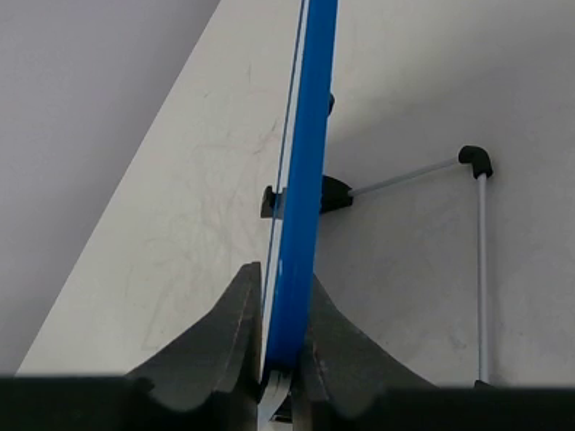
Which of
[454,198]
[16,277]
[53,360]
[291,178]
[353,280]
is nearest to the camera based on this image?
[291,178]

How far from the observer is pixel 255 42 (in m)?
0.616

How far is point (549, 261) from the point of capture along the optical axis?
28.7cm

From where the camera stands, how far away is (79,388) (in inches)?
1.32

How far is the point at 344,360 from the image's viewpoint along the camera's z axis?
0.278ft

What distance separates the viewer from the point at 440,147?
1.208 feet

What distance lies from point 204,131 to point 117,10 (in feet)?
0.791

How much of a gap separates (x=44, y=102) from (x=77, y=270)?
0.212 m

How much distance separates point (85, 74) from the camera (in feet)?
2.357

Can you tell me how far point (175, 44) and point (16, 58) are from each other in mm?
204

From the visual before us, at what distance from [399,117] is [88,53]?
18.59 inches

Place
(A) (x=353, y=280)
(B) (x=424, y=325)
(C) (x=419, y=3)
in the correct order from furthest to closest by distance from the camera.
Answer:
(C) (x=419, y=3) > (A) (x=353, y=280) > (B) (x=424, y=325)

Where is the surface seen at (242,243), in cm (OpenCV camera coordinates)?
(-3.8, 2.4, 47.7)

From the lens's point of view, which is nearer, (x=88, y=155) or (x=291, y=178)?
(x=291, y=178)

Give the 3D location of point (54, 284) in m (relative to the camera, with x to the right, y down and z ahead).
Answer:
(-0.316, 0.094, 0.763)

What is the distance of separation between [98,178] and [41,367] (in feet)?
0.827

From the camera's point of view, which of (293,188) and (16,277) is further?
(16,277)

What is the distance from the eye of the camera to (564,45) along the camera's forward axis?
33.5cm

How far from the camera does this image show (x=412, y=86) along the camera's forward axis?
41.1 centimetres

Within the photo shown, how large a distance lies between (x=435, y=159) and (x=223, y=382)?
31.5 centimetres

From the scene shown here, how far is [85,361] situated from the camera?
587 mm

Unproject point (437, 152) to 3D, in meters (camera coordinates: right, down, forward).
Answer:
(0.097, -0.041, 0.369)
